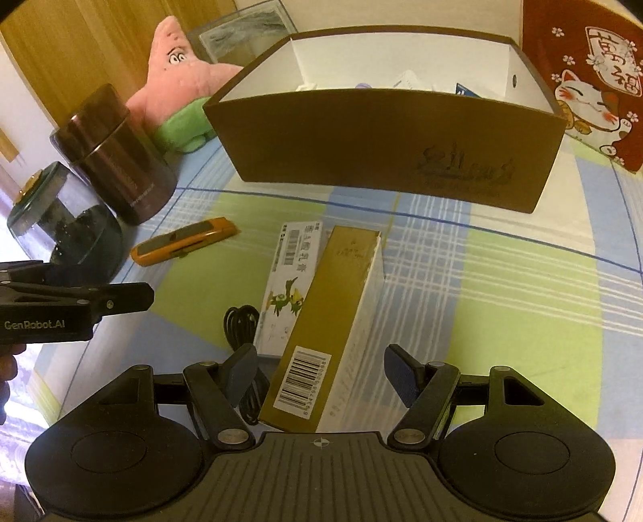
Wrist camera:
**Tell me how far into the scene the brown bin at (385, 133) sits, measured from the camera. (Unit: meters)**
~0.235 meters

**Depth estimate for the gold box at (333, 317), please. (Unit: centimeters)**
~18.1 centimeters

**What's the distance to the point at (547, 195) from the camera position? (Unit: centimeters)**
~25.6 centimeters

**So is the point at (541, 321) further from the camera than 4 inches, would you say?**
yes

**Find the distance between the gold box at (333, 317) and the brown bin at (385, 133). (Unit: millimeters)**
~166 millimeters

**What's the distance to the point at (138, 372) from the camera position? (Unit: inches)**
~3.0 inches

